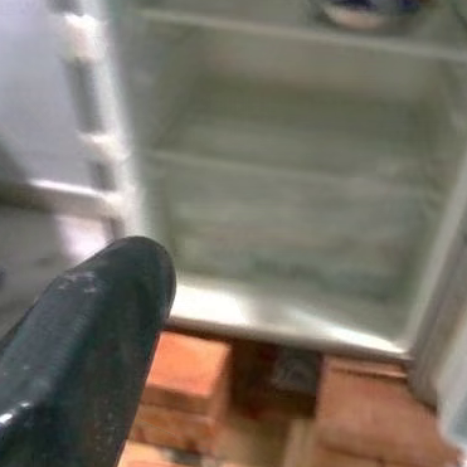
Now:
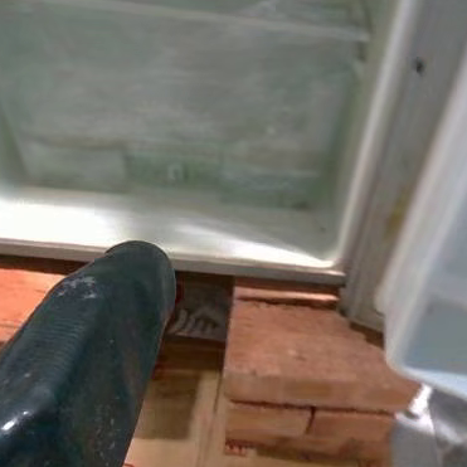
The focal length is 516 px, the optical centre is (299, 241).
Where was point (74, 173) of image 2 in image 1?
[216, 266]
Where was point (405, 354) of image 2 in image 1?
[457, 429]
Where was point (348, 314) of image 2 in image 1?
[414, 391]
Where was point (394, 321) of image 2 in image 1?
[449, 404]
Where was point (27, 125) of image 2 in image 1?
[189, 234]
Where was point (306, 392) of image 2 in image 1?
[377, 446]
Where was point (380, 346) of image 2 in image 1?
[437, 419]
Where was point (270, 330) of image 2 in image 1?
[353, 396]
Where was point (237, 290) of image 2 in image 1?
[329, 362]
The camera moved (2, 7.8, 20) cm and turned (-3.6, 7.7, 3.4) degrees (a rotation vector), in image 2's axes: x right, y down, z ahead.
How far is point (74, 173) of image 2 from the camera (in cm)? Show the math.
In image 1: (216, 266)
Lens distortion: small
With the camera's turn undone = (216, 266) rotated by (3.6, -7.7, -3.4) degrees = (144, 241)
Parallax in x = 144 - 74 = 70 px
Pixels from centre = 144 - 299 = -155 px
Depth = (focal length * move right - pixels from centre * move ahead) / parallax = (516 * 2 - (-155) * 20) / 70 = (1032 - (-3100)) / 70 = 4132 / 70 = 59.0 cm
